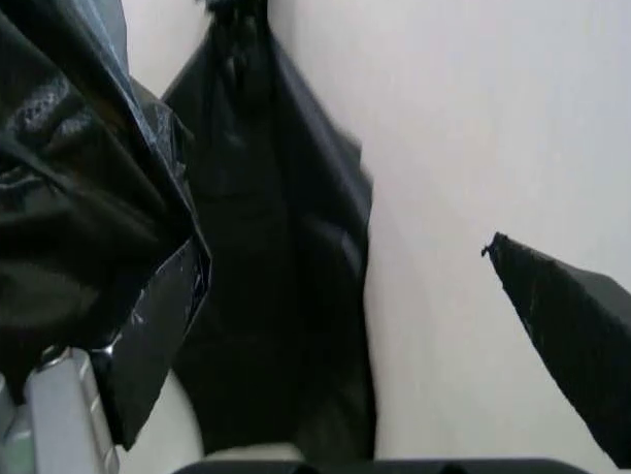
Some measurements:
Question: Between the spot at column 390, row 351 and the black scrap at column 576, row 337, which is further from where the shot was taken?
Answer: the spot at column 390, row 351

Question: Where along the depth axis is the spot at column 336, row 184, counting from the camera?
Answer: around 26.6 cm

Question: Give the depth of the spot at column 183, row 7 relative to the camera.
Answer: around 33.1 cm

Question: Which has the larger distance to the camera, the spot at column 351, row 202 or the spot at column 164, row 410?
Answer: the spot at column 164, row 410

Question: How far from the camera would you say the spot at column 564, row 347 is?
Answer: around 8.7 cm

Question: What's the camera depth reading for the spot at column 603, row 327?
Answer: around 7.6 cm

